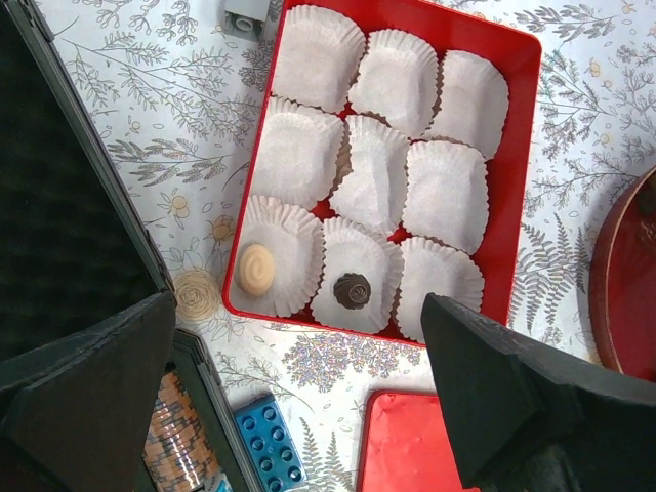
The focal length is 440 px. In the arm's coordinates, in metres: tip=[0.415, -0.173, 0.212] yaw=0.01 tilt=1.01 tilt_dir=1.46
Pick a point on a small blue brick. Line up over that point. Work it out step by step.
Small blue brick: pixel (259, 420)
Going straight down, the gripper lands at: (254, 305)
Gap right in the image ~ 0.005 m
Gap up in the image ~ -0.083 m
Image right, in the arm's axes = (cos(yaw), sin(yaw)) = (cos(0.01), sin(0.01)) = (1.000, 0.010)
Image up, in the arm's axes = (-sin(yaw), cos(yaw)) = (-0.010, 1.000)
Move = gap right * image right + gap up * image up = 0.005 * (1.000, 0.010) + (-0.083) * (-0.010, 1.000) = (0.006, -0.083) m
New position = tip + move = (0.415, -0.173) + (0.006, -0.083) = (0.421, -0.256) m
Length of the move = sqrt(0.006**2 + (-0.083)**2) = 0.083 m
Lined up already (within 0.02 m)? 0.083 >= 0.02, so no
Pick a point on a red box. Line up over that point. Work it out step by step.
Red box: pixel (446, 28)
Going straight down, the gripper lands at: (254, 305)
Gap right in the image ~ 0.144 m
Gap up in the image ~ 0.219 m
Image right, in the arm's axes = (cos(yaw), sin(yaw)) = (cos(0.01), sin(0.01)) = (1.000, 0.010)
Image up, in the arm's axes = (-sin(yaw), cos(yaw)) = (-0.010, 1.000)
Move = gap right * image right + gap up * image up = 0.144 * (1.000, 0.010) + 0.219 * (-0.010, 1.000) = (0.142, 0.220) m
New position = tip + move = (0.415, -0.173) + (0.142, 0.220) = (0.557, 0.047) m
Length of the move = sqrt(0.142**2 + 0.220**2) = 0.262 m
Lined up already (within 0.02 m)? 0.262 >= 0.02, so no
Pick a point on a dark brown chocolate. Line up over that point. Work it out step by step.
Dark brown chocolate: pixel (353, 286)
Going straight down, the gripper lands at: (254, 305)
Gap right in the image ~ 0.074 m
Gap up in the image ~ 0.015 m
Image right, in the arm's axes = (cos(yaw), sin(yaw)) = (cos(0.01), sin(0.01)) = (1.000, 0.010)
Image up, in the arm's axes = (-sin(yaw), cos(yaw)) = (-0.010, 1.000)
Move = gap right * image right + gap up * image up = 0.074 * (1.000, 0.010) + 0.015 * (-0.010, 1.000) = (0.074, 0.016) m
New position = tip + move = (0.415, -0.173) + (0.074, 0.016) = (0.489, -0.157) m
Length of the move = sqrt(0.074**2 + 0.016**2) = 0.076 m
Lined up already (within 0.02 m)? 0.076 >= 0.02, so no
